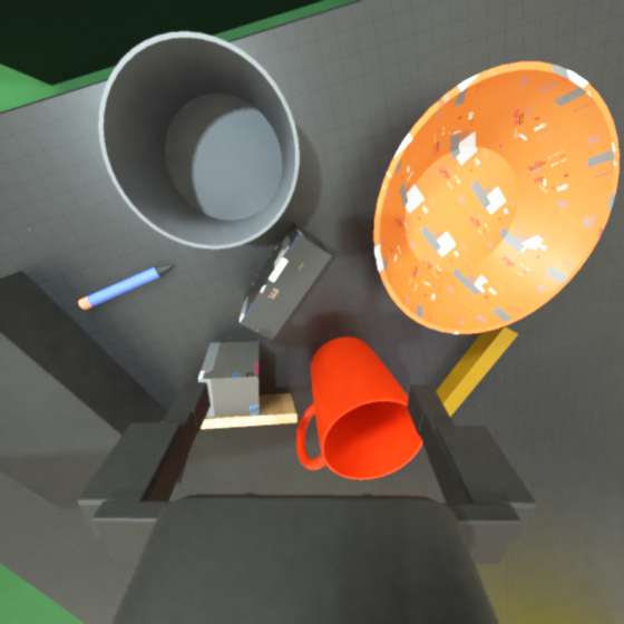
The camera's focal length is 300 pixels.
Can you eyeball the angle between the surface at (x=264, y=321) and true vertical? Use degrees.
90
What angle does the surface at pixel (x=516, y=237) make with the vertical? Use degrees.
45
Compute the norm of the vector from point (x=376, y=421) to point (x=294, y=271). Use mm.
201
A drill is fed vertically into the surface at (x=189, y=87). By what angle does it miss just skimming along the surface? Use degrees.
2
